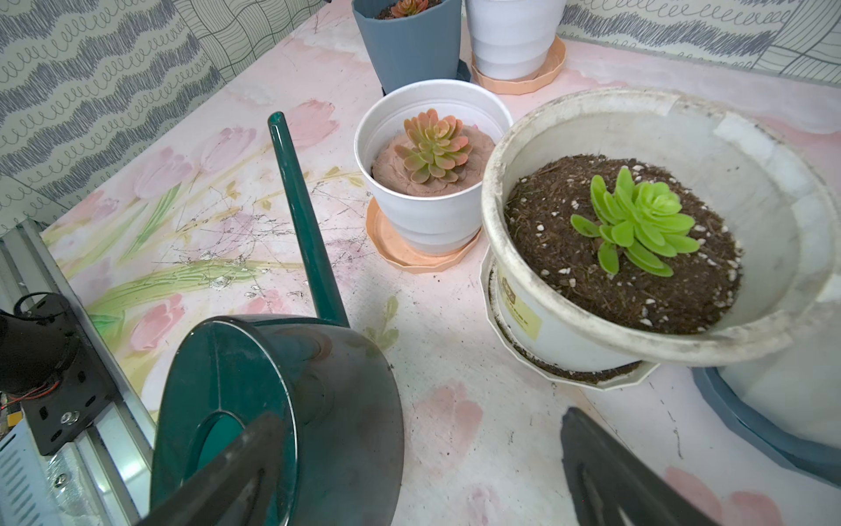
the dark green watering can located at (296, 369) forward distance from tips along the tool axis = 0.042 m
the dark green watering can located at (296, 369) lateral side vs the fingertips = left
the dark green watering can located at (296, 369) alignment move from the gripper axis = left 0.059 m, then down 0.022 m
